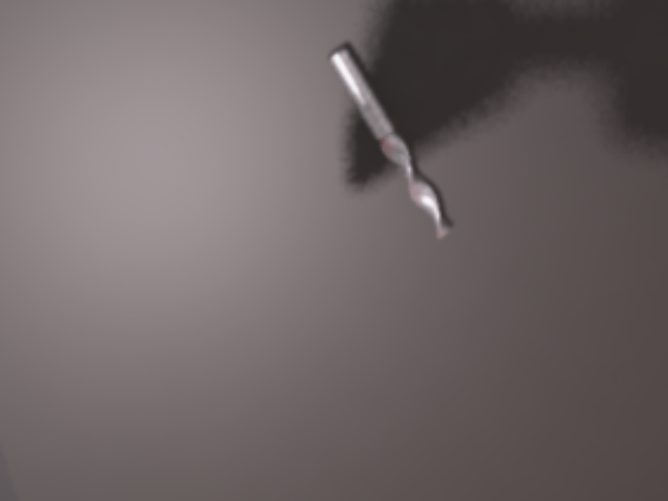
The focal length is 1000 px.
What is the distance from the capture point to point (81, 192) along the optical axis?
0.300 meters

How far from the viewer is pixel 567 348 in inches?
12.39

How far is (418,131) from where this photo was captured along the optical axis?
0.293 meters

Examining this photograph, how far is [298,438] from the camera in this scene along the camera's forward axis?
0.325m

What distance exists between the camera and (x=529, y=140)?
29.4 cm

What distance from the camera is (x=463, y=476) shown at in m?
0.329

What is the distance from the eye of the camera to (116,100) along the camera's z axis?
29.1cm

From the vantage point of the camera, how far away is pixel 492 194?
29.9 cm
